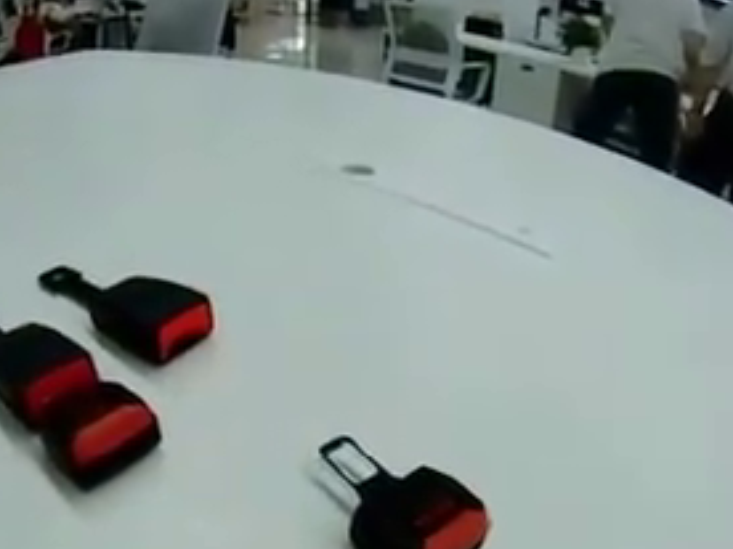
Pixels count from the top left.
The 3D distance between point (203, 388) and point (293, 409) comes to 5.6 cm.
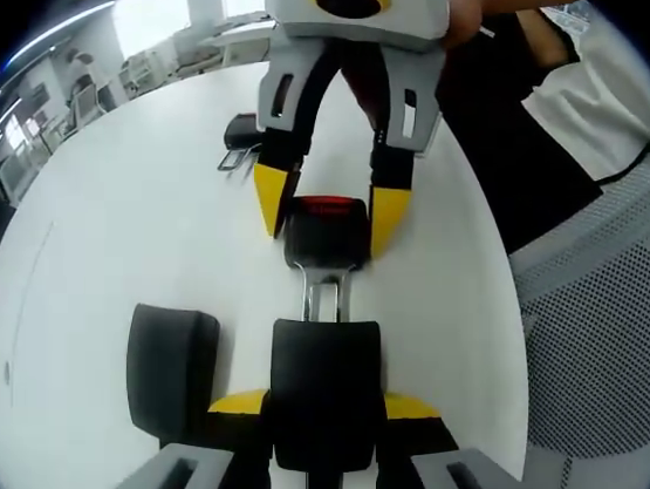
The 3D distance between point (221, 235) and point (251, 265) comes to 3.5 cm.
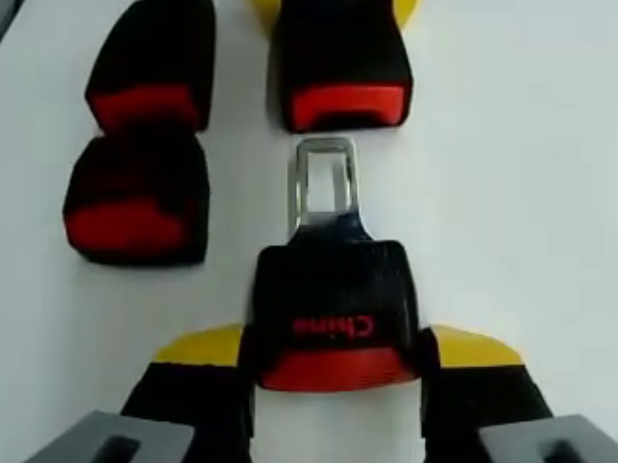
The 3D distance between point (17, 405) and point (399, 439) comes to 15.0 cm.
